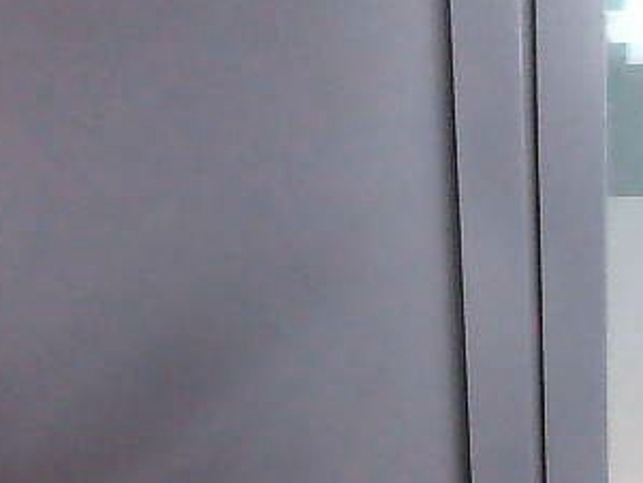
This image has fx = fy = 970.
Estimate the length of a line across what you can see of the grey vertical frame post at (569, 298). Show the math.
Real span ~ 2.2 cm
Opposite edges: (544, 299), (604, 298)
Span in the image = sqrt((604 - 544)**2 + (299 - 298)**2) = 60 px
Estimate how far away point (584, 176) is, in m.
0.352
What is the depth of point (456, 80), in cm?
34.1
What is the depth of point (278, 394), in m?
0.383
